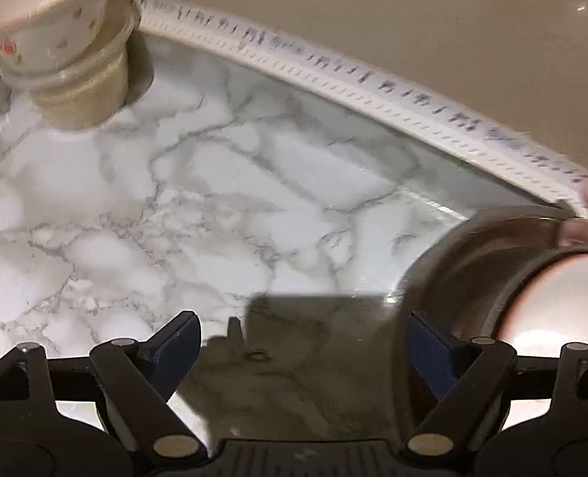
[INFO] the marble counter at (106,223) camera range: 27.2 centimeters.
[INFO] depth reading for the beige cup at (89,93): 28.9 centimeters.
[INFO] the surface at (102,355) vs the surface at (366,421) nearer: The surface at (102,355).
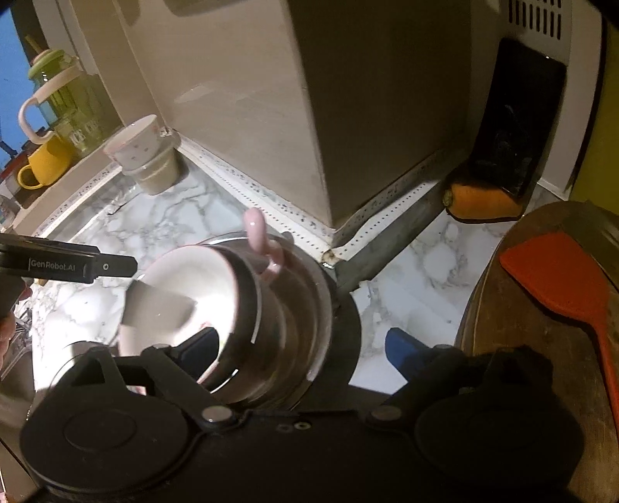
[INFO] the steel bowl at (306,310) camera range: 22.3 centimeters.
[INFO] depth reading for the wooden board at (542,310): 15.5 centimeters.
[INFO] the pink handle at (257,231) vs the carrot at (484,201) nearer: The pink handle.
